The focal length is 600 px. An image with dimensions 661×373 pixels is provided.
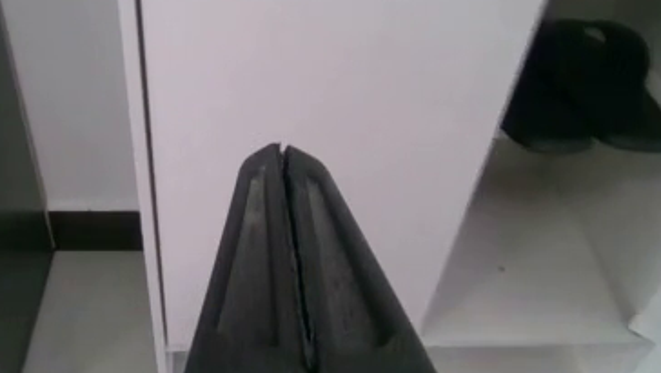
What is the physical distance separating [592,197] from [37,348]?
2.271 feet

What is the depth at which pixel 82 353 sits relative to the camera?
71.2cm

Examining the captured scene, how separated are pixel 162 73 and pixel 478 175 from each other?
0.818 feet

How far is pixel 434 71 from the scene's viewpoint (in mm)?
412

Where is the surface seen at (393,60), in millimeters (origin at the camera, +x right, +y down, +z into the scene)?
(38, -80, 401)

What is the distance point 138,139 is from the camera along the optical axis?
0.401m

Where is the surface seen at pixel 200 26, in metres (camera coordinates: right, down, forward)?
(-0.079, -0.096, 0.358)

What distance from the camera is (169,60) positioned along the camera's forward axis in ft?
1.211

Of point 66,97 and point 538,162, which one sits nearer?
point 66,97

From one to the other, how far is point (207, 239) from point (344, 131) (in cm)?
14.1

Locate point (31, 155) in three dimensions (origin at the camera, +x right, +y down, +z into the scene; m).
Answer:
(-0.367, -0.038, 0.699)

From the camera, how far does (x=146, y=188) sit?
1.414ft

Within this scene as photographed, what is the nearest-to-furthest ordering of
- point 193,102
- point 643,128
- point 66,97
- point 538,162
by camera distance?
1. point 193,102
2. point 643,128
3. point 66,97
4. point 538,162

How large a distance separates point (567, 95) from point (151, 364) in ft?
1.767

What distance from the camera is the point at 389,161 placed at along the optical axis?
458 mm

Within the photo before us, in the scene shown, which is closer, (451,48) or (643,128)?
(451,48)

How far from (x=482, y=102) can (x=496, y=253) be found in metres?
0.336

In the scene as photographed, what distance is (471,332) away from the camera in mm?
658

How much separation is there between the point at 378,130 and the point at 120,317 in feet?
1.610

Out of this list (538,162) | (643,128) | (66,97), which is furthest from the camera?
(538,162)

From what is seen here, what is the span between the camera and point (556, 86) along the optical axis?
573mm

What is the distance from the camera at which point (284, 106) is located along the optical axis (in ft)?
1.338
